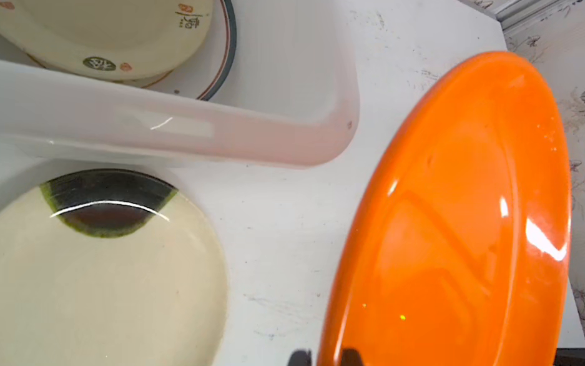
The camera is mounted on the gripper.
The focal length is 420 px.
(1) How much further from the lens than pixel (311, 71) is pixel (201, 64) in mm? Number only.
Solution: 59
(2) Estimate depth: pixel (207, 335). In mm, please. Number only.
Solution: 299
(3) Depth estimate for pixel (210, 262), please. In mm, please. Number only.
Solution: 307
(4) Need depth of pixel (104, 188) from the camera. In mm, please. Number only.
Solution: 278
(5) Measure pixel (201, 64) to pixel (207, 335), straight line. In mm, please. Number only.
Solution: 174
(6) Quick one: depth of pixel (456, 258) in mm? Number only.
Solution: 150
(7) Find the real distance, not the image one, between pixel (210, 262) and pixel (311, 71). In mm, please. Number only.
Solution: 145
